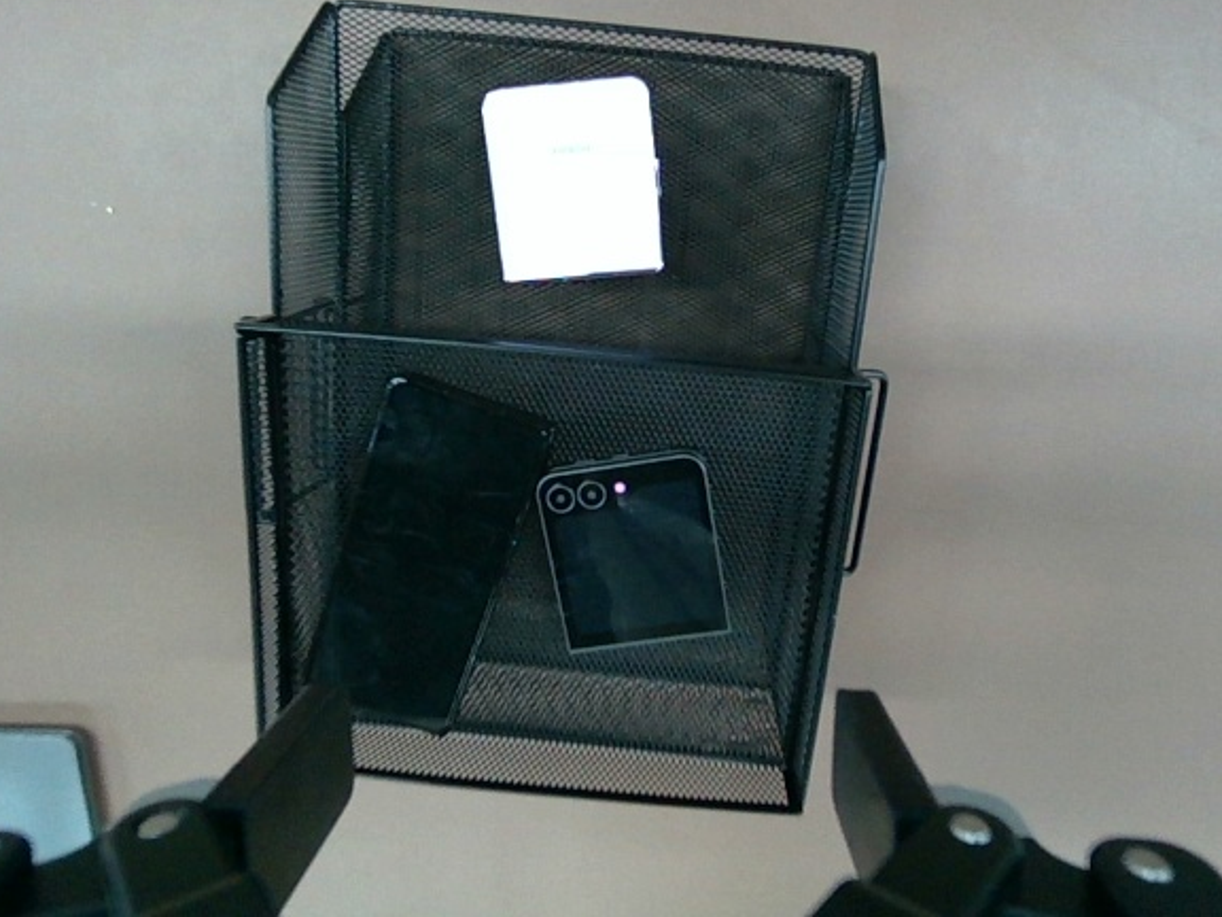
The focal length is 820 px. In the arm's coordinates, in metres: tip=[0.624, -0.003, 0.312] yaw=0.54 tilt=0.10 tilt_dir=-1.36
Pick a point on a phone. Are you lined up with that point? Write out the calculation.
Phone: at (629, 523)
Where the gripper would land: (637, 466)
Offset right in the picture ~ -0.004 m
Offset up in the picture ~ -0.024 m
Picture right, in the arm's axes = (cos(yaw), sin(yaw)) = (cos(0.54), sin(0.54)) = (0.858, 0.514)
Picture up, in the arm's axes = (-sin(yaw), cos(yaw)) = (-0.514, 0.858)
Move = offset right * picture right + offset up * picture up = -0.004 * (0.858, 0.514) + (-0.024) * (-0.514, 0.858) = (0.009, -0.023) m
New position = tip + move = (0.624, -0.003) + (0.009, -0.023) = (0.633, -0.026) m
Distance to move = sqrt(0.009**2 + (-0.023)**2) = 0.025 m
Lined up (within 0.02 m)? 0.025 >= 0.02, so no
